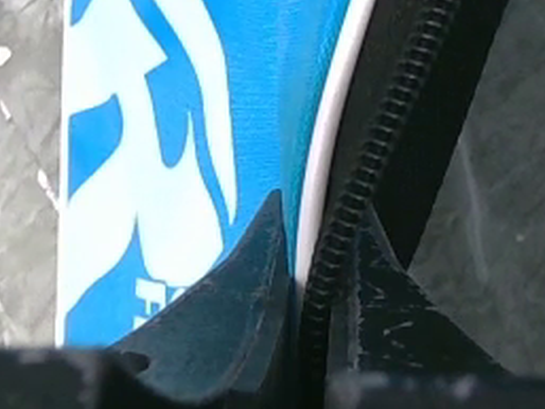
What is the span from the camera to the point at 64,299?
0.27m

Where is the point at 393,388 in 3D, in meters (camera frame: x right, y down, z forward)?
(0.005, 0.008, 0.035)

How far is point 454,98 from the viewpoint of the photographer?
0.792 ft

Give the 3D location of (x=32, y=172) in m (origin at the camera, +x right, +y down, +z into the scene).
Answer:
(-0.077, -0.011, 0.279)

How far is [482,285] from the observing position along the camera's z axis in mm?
237

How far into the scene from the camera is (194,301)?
0.10 m

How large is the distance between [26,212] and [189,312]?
0.649 feet

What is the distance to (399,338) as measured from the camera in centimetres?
8.5

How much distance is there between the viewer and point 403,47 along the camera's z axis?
0.360 ft

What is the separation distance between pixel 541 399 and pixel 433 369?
0.04 m

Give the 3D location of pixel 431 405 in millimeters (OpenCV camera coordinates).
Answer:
(6, 8, 34)

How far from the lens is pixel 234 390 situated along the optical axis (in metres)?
0.07

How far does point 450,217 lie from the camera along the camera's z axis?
9.48 inches

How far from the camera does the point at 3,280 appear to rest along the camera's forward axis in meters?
0.28
